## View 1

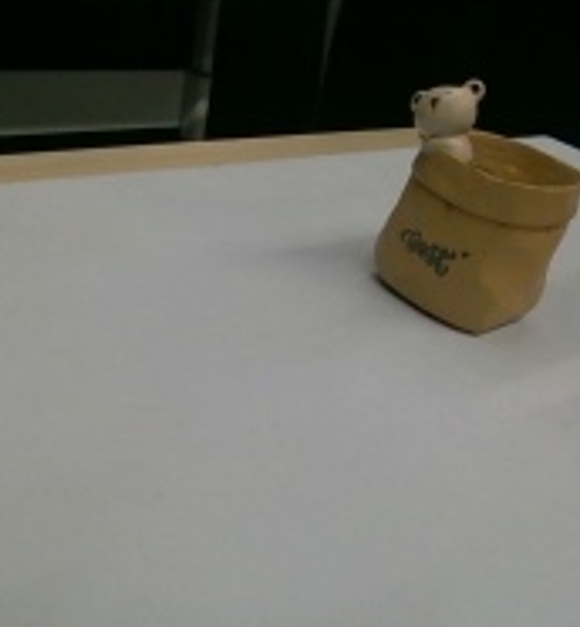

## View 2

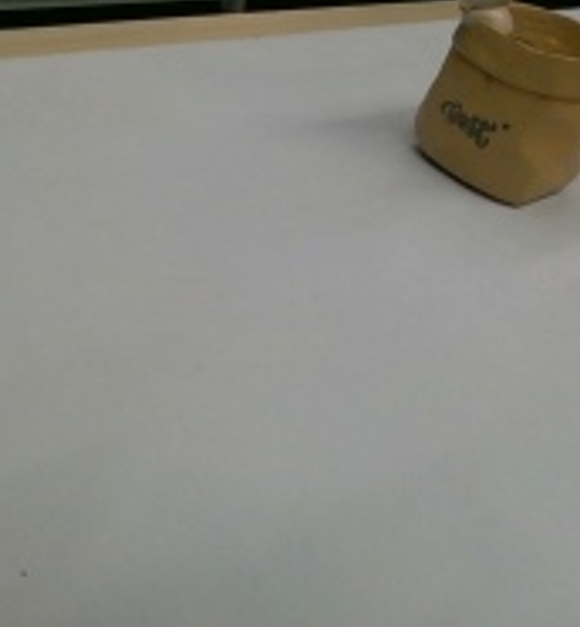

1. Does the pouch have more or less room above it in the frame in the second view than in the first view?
Less
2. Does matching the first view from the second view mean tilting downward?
No
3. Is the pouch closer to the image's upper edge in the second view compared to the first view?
Yes
